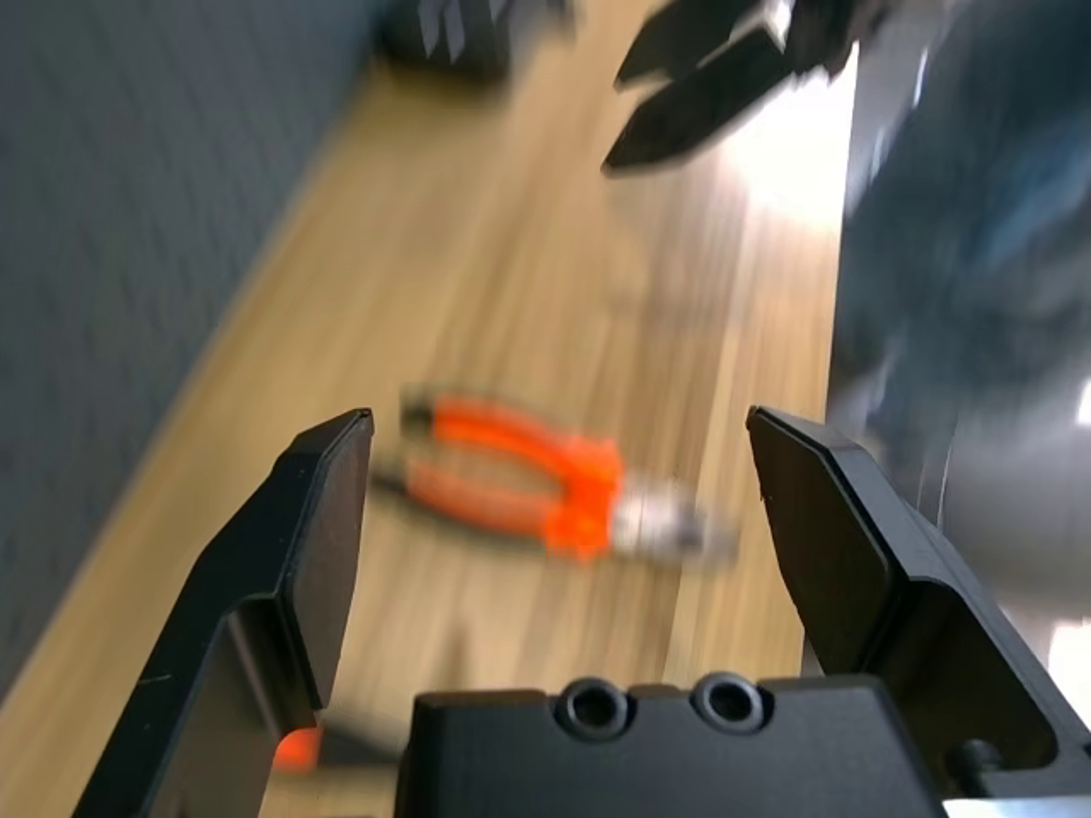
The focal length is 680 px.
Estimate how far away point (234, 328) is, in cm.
32.2
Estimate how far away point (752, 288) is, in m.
0.352
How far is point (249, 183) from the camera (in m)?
0.298
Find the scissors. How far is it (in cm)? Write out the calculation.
Position in the image: (604, 510)
Endpoints: (541, 545), (579, 434)
Size in pixels = sqrt((579 - 541)^2 + (545 - 434)^2) = 117 px
Real size ≈ 5.5 cm
Depth = focal length * real size / size in pixels = 680 * 5.5 / 117 = 32.0 cm
